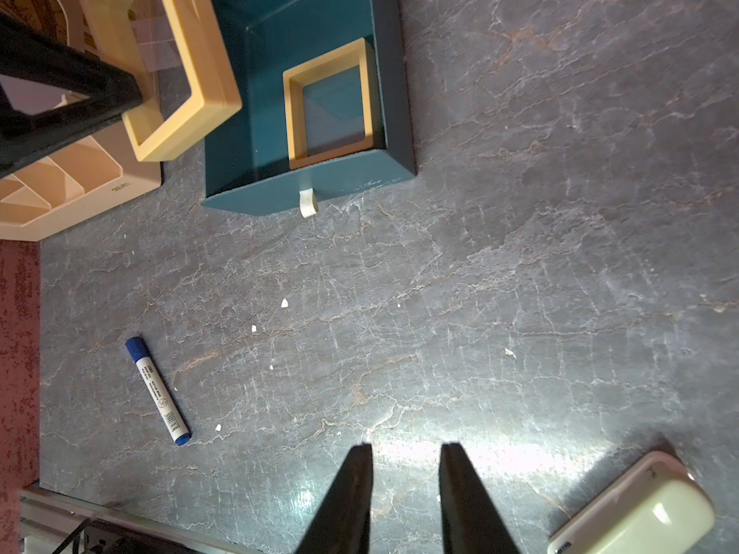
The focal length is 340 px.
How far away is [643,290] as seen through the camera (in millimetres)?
205

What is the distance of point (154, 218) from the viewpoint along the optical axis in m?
0.456

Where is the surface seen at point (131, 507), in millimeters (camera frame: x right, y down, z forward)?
(-301, 275, 459)

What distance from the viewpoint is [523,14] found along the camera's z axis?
0.802ft

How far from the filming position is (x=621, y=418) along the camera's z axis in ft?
0.686

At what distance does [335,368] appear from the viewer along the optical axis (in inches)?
12.55

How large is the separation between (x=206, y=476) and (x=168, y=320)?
17.6 centimetres

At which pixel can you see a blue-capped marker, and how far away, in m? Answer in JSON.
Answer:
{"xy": [157, 390], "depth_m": 0.422}

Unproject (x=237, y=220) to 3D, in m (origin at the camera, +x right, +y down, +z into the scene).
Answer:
(-0.144, -0.058, 0.385)

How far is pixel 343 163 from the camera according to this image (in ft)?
0.801

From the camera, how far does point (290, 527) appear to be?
339mm

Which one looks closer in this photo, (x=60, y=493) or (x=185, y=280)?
(x=185, y=280)

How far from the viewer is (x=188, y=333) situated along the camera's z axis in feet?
1.370

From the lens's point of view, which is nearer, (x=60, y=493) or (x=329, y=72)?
(x=329, y=72)

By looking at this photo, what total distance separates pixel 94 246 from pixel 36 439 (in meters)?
0.356

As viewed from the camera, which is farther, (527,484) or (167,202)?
(167,202)

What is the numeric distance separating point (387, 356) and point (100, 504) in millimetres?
487

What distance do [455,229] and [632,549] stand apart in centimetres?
21.5

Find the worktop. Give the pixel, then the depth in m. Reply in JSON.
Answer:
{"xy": [601, 240], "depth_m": 0.217}
